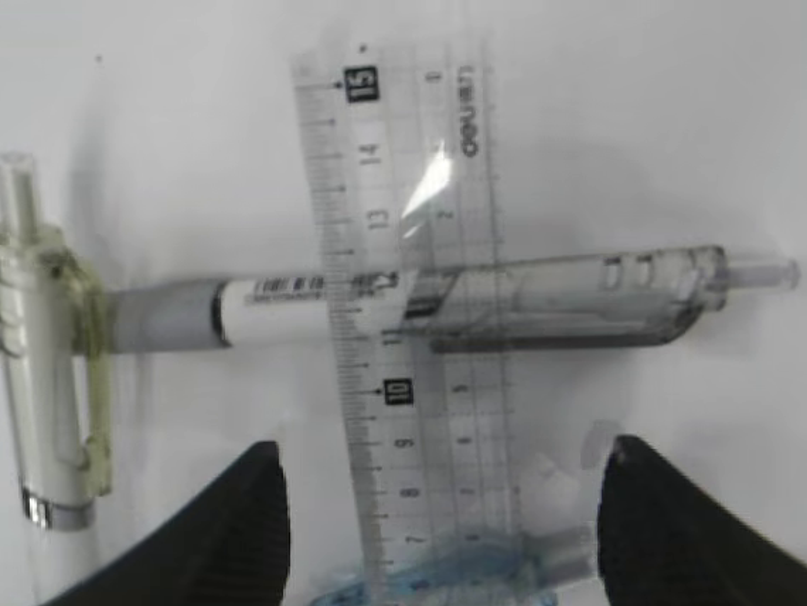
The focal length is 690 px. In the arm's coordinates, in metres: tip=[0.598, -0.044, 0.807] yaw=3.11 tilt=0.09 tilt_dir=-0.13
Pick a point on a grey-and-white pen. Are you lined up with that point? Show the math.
Grey-and-white pen: at (276, 310)
Spot straight below the gripper: (444, 429)
Error right in the picture ≈ -0.029 m
Error up in the picture ≈ 0.023 m
Picture right, in the arm's axes = (cos(yaw), sin(yaw)) = (cos(3.11), sin(3.11)) = (-1.000, 0.032)
Picture up, in the arm's axes = (-sin(yaw), cos(yaw)) = (-0.032, -1.000)
Move = error right × picture right + error up × picture up = -0.029 × (-1.000, 0.032) + 0.023 × (-0.032, -1.000) = (0.028, -0.024) m
New position = tip + move = (0.598, -0.044) + (0.028, -0.024) = (0.626, -0.068) m
Distance to move = √(0.028² + (-0.024)²) = 0.037 m
Lined up (within 0.02 m)? 0.037 ≥ 0.02, so no
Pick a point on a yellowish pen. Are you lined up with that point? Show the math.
Yellowish pen: at (41, 384)
Spot straight below the gripper: (444, 429)
Error right in the picture ≈ -0.065 m
Error up in the picture ≈ 0.015 m
Picture right, in the arm's axes = (cos(yaw), sin(yaw)) = (cos(3.11), sin(3.11)) = (-1.000, 0.032)
Picture up, in the arm's axes = (-sin(yaw), cos(yaw)) = (-0.032, -1.000)
Move = error right × picture right + error up × picture up = -0.065 × (-1.000, 0.032) + 0.015 × (-0.032, -1.000) = (0.065, -0.017) m
New position = tip + move = (0.598, -0.044) + (0.065, -0.017) = (0.663, -0.061) m
Distance to move = √(0.065² + (-0.017)²) = 0.067 m
Lined up (within 0.02 m)? 0.067 ≥ 0.02, so no
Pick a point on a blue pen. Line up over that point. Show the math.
Blue pen: at (459, 586)
Spot straight below the gripper: (444, 429)
Error right in the picture ≈ 0.004 m
Error up in the picture ≈ -0.030 m
Picture right, in the arm's axes = (cos(yaw), sin(yaw)) = (cos(3.11), sin(3.11)) = (-1.000, 0.032)
Picture up, in the arm's axes = (-sin(yaw), cos(yaw)) = (-0.032, -1.000)
Move = error right × picture right + error up × picture up = 0.004 × (-1.000, 0.032) + (-0.030) × (-0.032, -1.000) = (-0.003, 0.030) m
New position = tip + move = (0.598, -0.044) + (-0.003, 0.030) = (0.595, -0.014) m
Distance to move = √((-0.003)² + 0.030²) = 0.030 m
Lined up before moving (within 0.02 m)? 0.030 ≥ 0.02, so no
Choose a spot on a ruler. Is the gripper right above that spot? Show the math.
Ruler: at (418, 283)
Spot straight below the gripper: (444, 429)
Error right in the picture ≈ -0.004 m
Error up in the picture ≈ 0.030 m
Picture right, in the arm's axes = (cos(yaw), sin(yaw)) = (cos(3.11), sin(3.11)) = (-1.000, 0.032)
Picture up, in the arm's axes = (-sin(yaw), cos(yaw)) = (-0.032, -1.000)
Move = error right × picture right + error up × picture up = -0.004 × (-1.000, 0.032) + 0.030 × (-0.032, -1.000) = (0.003, -0.030) m
New position = tip + move = (0.598, -0.044) + (0.003, -0.030) = (0.601, -0.074) m
Distance to move = √(0.003² + (-0.030)²) = 0.030 m
Lined up (within 0.02 m)? 0.030 ≥ 0.02, so no
